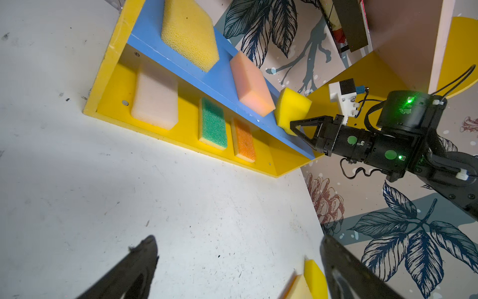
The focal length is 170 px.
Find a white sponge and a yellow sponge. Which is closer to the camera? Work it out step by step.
White sponge: at (155, 104), depth: about 28.6 cm
Yellow sponge: at (292, 106), depth: about 37.4 cm
Depths: 28.6 < 37.4
Closer: white sponge
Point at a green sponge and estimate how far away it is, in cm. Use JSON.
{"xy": [213, 136], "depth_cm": 37.3}
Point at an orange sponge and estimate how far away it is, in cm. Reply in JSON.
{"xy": [249, 81], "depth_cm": 27.7}
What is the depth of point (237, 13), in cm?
46.7
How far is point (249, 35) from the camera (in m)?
0.517
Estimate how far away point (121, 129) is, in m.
0.264
